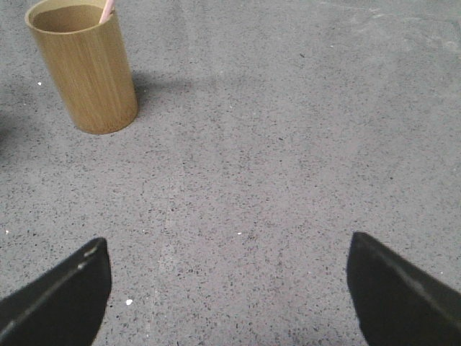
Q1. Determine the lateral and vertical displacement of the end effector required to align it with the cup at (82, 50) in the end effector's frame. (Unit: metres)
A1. 0.139 to the left / 0.054 up

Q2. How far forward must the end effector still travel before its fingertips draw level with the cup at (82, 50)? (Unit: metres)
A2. 0.245

